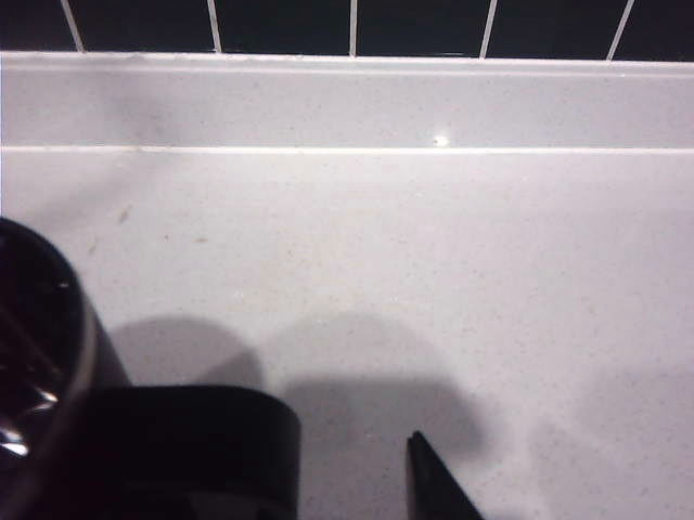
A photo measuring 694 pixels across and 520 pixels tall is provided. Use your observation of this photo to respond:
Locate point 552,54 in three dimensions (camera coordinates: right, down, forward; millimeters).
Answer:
(117, -120, 292)

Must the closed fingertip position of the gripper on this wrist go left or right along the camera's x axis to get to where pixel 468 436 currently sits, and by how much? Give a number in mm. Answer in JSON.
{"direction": "right", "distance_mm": 52}

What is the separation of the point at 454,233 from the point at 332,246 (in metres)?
0.066

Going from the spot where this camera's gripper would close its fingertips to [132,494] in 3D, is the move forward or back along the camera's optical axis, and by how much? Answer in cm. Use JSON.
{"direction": "back", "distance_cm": 2.3}

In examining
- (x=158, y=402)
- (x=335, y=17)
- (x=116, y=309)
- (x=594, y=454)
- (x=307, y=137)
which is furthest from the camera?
(x=307, y=137)

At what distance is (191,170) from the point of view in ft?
0.969

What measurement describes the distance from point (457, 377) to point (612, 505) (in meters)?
0.066

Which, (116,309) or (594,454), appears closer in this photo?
(594,454)

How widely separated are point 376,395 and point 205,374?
69mm

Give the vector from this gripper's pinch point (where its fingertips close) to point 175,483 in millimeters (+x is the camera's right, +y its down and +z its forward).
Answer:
(-17, -4, -22)

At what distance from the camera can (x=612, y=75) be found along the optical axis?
0.290 metres

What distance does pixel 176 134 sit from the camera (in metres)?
0.302

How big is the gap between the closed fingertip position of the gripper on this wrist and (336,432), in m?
0.090

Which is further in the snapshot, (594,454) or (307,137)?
(307,137)

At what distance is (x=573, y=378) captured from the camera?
0.661 feet

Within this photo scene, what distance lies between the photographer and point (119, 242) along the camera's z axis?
25.0 centimetres

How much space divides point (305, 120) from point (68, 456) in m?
0.254

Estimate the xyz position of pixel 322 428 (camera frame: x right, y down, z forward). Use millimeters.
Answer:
(-11, 63, 183)

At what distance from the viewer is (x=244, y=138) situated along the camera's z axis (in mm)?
306

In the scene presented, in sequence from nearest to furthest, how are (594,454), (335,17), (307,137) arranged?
(594,454) → (335,17) → (307,137)

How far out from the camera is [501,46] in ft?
0.939

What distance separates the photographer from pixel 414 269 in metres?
0.244

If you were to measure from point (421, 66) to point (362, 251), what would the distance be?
0.118 meters

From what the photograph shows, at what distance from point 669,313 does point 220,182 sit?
24.2cm

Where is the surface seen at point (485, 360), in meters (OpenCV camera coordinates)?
(0.055, 0.043, 0.206)

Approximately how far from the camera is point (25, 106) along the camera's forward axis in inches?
11.25
